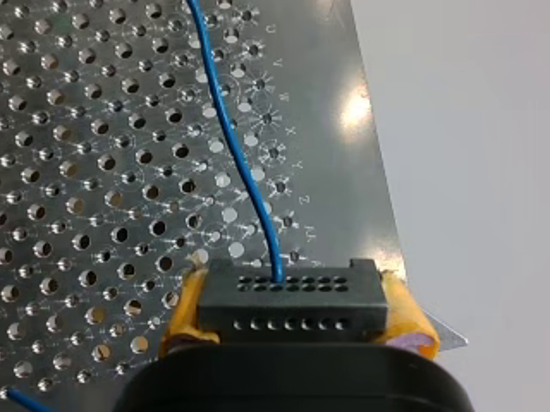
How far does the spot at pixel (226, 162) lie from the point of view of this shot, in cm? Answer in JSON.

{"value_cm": 29.0}

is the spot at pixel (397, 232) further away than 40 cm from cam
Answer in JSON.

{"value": false}

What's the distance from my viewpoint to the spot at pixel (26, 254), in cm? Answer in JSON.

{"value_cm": 27.6}

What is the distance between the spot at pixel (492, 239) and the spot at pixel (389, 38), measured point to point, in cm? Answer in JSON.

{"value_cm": 13.4}

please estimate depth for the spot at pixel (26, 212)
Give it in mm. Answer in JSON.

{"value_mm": 279}

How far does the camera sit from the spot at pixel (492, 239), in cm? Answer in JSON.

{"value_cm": 30.4}

